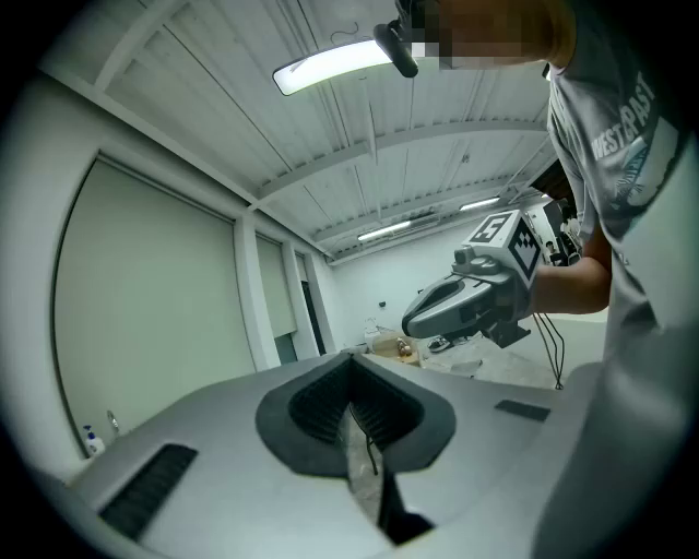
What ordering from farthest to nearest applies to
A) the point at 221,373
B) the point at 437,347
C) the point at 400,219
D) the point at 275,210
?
1. the point at 400,219
2. the point at 437,347
3. the point at 275,210
4. the point at 221,373

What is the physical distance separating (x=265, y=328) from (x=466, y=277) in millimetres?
1746

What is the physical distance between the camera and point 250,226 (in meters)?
1.729

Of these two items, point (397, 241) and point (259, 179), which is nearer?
point (259, 179)

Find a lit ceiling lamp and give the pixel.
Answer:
(333, 66)

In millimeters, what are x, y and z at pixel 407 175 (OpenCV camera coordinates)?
(902, -1565, 2230)

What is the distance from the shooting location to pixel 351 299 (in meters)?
4.309

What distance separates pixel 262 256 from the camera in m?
2.074

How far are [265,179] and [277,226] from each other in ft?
2.604

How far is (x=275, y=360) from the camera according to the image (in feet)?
4.842

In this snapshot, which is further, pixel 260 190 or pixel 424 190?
pixel 424 190

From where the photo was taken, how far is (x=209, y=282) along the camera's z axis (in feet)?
3.890

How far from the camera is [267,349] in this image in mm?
1426

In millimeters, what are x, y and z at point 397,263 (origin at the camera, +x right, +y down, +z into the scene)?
(1240, -333, 4190)

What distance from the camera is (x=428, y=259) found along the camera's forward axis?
4.025 meters

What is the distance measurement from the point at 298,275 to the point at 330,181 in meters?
1.478

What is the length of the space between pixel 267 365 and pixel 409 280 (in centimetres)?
364.4

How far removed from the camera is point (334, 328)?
3.376 meters
